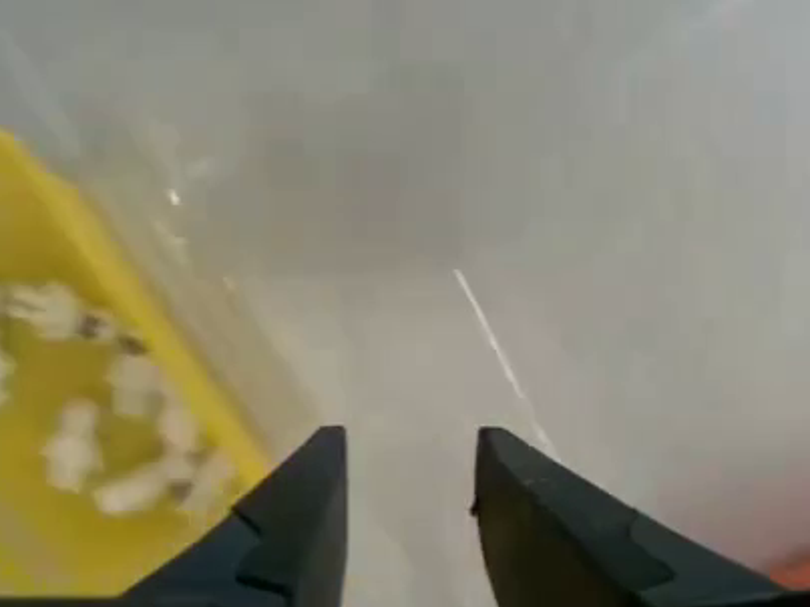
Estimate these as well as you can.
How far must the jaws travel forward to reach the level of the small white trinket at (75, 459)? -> 10.9 cm.
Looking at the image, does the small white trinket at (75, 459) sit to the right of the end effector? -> nope
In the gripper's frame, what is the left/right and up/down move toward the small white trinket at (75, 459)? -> Left by 11.3 cm / down by 6.1 cm.
